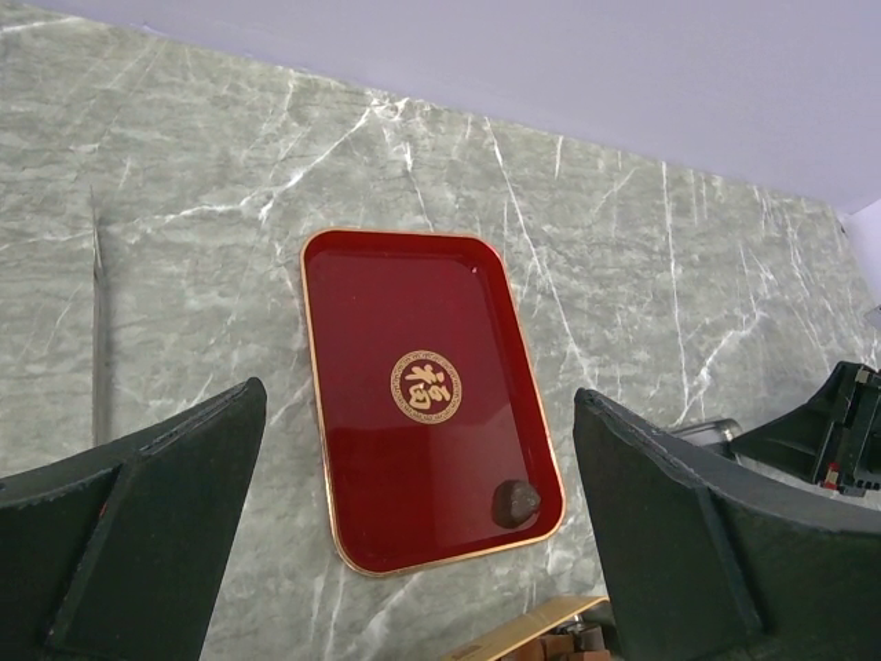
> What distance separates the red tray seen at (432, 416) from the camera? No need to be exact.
Maybe 39 centimetres.
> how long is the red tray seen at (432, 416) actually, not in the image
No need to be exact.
Looks like 24 centimetres.
